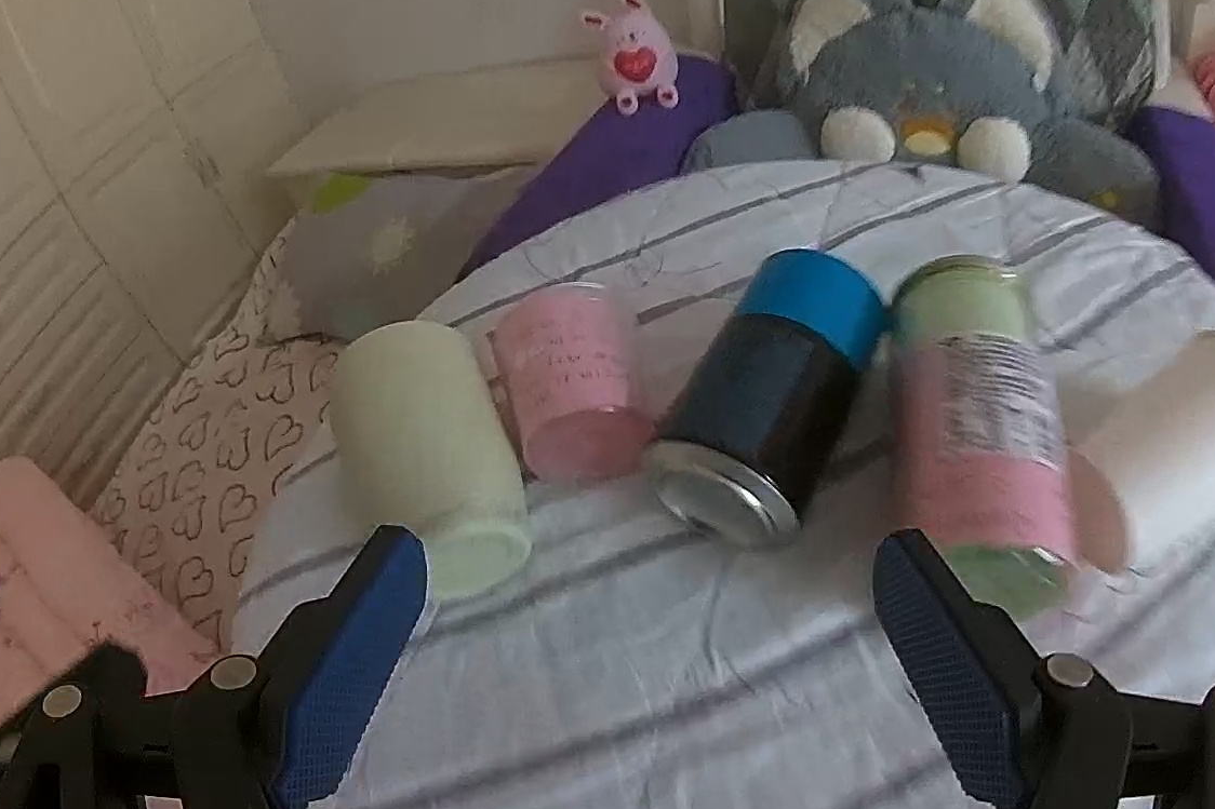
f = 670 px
If a cloth were dragged sideways across the view toward the left, which would be the final one it met, the pale green cup located at (431, 444) or the green-and-pink bottle located at (976, 429)?
=> The pale green cup.
If the items were numbered upward starting from the bottom of the picture, which of the blue cap located at (815, 296) or the pale green cup located at (431, 444) gets the larger number?
=> The blue cap.
In normalised coordinates running from -1 at the right edge to +1 at the left edge, is the green-and-pink bottle located at (976, 429)'s horizontal coordinate positive or negative?
=> Negative.
With y measured upward from the image's bottom edge, is the y of the white cup located at (1185, 448) less than the y of the grey cat plush located at (945, 88)?
=> Yes.
In image pixels, stepping by dx = x of the pink cup located at (574, 382) minus x of the white cup located at (1185, 448) moves you which way, right or left?
=> Left.
When the blue cap located at (815, 296) is dragged toward the photo's centre, which side of it leads, right or left?
=> Left.
